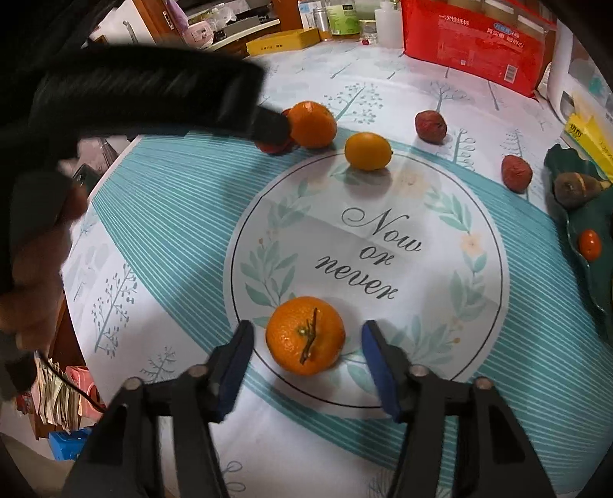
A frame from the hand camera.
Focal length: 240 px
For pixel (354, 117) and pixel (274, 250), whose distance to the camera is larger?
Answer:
pixel (354, 117)
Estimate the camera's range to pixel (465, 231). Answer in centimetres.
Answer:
approx. 13.6 centimetres
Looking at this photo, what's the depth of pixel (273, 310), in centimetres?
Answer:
approx. 14.1 centimetres
